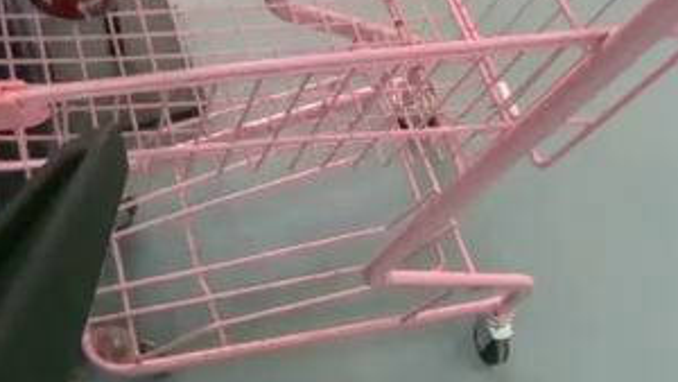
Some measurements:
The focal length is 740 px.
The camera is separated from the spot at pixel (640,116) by 136 cm.
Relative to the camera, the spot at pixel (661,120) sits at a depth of 137 cm.
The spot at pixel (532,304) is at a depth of 117 cm.
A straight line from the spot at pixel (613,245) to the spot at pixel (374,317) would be 44 cm long.
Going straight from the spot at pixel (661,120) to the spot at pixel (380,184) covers 58 cm.
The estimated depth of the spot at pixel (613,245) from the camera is 124 cm.
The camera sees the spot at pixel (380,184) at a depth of 117 cm.
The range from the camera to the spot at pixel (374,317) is 110 cm.
